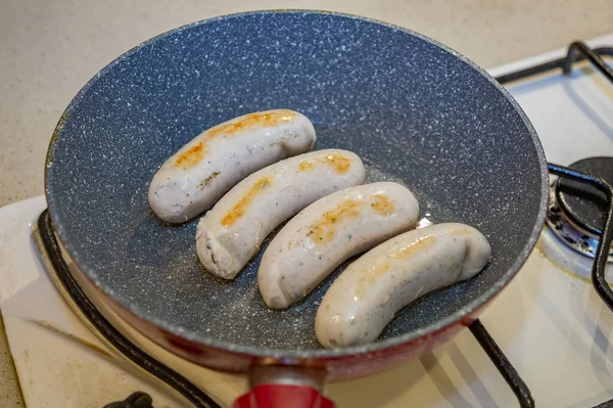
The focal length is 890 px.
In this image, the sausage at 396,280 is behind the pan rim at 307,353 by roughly 0.07 metres.
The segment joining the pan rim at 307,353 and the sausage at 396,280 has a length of 0.09 metres.
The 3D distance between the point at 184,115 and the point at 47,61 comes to 0.19 metres.
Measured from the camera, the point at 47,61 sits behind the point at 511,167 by 0.18 metres.
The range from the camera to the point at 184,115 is 0.62 metres.
